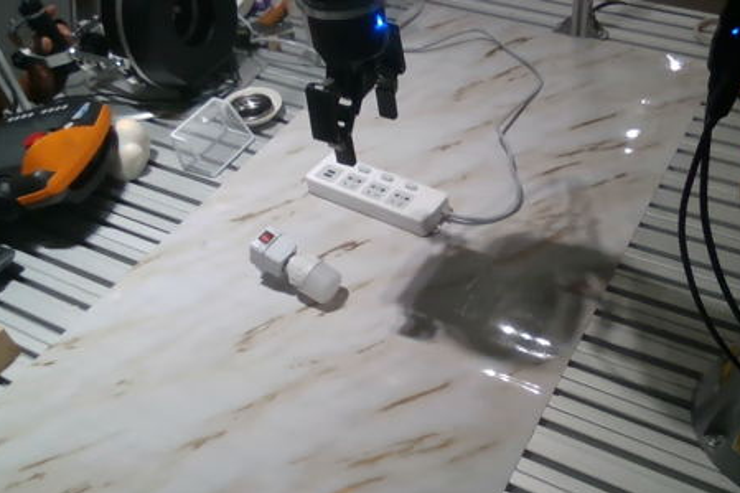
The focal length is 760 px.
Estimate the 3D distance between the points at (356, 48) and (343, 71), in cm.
3.0
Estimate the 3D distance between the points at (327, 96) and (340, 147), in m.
0.07
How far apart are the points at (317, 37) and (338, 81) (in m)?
0.04
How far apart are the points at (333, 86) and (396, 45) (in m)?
0.11
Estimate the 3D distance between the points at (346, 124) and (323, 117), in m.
0.03
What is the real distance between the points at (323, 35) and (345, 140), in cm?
11.2
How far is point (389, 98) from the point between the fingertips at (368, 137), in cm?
5.1
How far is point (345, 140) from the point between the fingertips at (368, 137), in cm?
5.9
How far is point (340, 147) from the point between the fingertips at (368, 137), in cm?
6.3
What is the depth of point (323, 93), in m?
0.73
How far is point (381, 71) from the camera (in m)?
0.79
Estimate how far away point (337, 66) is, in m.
0.74
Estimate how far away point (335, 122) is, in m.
0.75
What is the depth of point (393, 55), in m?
0.82
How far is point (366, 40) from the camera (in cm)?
72.0
